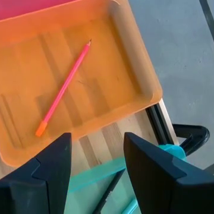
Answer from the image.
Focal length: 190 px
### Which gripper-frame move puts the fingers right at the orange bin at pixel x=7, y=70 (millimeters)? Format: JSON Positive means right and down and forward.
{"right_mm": -133, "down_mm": -1, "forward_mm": 219}

